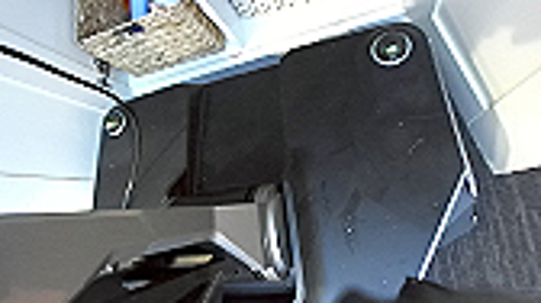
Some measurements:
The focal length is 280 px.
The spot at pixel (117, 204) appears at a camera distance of 0.543m.
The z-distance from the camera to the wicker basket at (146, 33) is 0.644m.
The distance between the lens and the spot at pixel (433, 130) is 0.378m.
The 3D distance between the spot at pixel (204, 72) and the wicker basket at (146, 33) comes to 0.183m.
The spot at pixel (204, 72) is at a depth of 0.787m.
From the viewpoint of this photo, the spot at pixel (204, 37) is 0.683m away.
